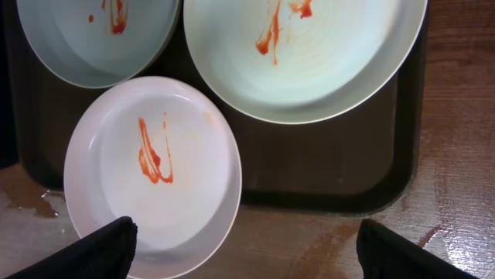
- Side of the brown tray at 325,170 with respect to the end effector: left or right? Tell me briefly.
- I'm going with right.
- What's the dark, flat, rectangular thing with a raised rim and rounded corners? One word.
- Tray
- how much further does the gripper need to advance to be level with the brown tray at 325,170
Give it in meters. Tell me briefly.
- Approx. 0.121 meters.
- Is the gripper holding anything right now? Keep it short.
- No, nothing between the jaws
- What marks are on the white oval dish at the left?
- Reddish-orange sauce-like streaks
